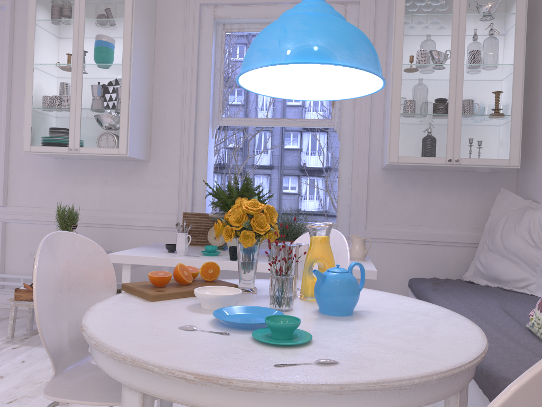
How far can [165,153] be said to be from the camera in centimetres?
370

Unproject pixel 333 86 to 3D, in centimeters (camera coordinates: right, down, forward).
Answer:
(27, -50, 203)

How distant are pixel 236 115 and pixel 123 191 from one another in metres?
1.09

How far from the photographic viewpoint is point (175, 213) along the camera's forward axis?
369 cm

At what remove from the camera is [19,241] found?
12.7 feet

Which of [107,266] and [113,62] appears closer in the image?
[107,266]

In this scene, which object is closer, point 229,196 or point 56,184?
point 229,196

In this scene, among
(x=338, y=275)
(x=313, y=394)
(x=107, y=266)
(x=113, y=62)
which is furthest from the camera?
(x=113, y=62)

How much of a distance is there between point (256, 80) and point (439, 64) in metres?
1.62

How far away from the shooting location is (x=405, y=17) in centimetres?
306

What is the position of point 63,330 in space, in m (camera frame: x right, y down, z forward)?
(-0.63, 0.39, 1.43)

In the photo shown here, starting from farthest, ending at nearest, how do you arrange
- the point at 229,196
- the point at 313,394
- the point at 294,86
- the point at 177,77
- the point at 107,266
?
the point at 177,77 → the point at 229,196 → the point at 294,86 → the point at 107,266 → the point at 313,394

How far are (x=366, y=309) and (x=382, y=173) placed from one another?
2.11 metres

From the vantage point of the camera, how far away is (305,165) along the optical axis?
22.6ft

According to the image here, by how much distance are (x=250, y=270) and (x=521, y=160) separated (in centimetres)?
249

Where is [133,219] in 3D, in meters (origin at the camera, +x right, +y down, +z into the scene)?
(-1.09, 0.13, 3.72)

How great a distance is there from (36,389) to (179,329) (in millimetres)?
1541

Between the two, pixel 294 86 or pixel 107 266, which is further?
pixel 294 86

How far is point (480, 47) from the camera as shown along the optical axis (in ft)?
9.83

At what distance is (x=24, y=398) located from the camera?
2173 millimetres

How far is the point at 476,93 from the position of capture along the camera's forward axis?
9.84 feet

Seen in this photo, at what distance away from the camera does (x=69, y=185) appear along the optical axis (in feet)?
12.5

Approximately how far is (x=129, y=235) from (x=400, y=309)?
2706 millimetres
